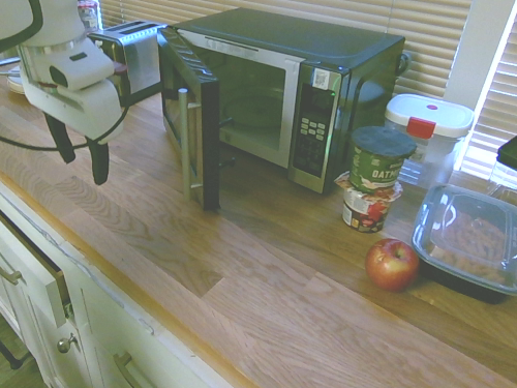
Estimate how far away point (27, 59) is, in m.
0.50
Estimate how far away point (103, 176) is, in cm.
60.7
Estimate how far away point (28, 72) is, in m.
0.51
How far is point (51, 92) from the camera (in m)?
0.56
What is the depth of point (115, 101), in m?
0.51
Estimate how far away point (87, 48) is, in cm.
51.4
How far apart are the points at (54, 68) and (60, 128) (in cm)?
16.4
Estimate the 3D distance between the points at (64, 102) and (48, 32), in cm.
9.9
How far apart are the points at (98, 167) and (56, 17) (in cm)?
21.3
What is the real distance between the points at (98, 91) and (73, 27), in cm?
8.4
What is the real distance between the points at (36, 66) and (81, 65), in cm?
5.8
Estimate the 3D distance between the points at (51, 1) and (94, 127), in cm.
15.2
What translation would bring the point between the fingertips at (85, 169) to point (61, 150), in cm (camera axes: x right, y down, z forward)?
-3.8, -2.9, 0.3
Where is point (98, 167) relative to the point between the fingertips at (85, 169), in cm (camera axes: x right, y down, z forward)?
3.6, -0.6, -5.1
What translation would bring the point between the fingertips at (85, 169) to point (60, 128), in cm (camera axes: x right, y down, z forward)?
-3.4, -6.3, -1.3
